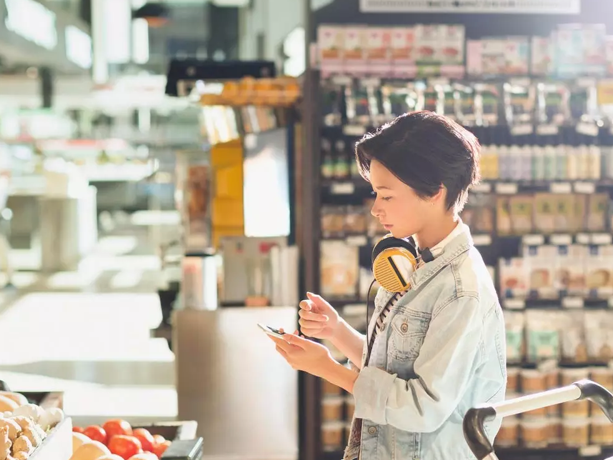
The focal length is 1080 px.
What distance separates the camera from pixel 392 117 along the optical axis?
5588 mm

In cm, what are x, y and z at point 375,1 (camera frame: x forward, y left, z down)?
(610, -39, -128)

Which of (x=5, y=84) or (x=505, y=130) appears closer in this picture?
(x=505, y=130)

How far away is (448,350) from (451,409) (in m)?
0.12

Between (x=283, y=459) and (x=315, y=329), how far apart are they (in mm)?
3459

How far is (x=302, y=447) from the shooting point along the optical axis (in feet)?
19.0

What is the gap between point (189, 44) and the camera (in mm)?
26953

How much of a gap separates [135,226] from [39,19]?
7.43 meters

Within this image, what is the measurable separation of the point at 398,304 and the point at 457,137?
14.9 inches

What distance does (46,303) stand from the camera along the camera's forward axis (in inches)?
486

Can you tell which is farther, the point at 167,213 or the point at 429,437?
the point at 167,213

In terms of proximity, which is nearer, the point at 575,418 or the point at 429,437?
the point at 429,437

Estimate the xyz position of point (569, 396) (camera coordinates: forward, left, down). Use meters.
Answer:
(2.13, -0.53, 0.33)

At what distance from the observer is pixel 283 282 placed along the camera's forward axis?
224 inches

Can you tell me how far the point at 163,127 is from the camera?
31023 mm

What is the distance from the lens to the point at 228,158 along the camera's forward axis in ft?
19.1

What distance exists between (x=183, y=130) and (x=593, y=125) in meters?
25.1

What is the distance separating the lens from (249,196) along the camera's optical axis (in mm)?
5896

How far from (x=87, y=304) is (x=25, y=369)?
3.68 meters

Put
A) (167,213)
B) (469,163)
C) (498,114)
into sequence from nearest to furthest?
(469,163), (498,114), (167,213)

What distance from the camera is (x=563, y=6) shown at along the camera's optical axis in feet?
20.3

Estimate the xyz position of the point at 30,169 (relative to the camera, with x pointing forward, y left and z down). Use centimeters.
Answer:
(2310, 577, -127)

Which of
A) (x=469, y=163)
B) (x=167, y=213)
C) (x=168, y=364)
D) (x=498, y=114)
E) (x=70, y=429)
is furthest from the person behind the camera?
(x=167, y=213)
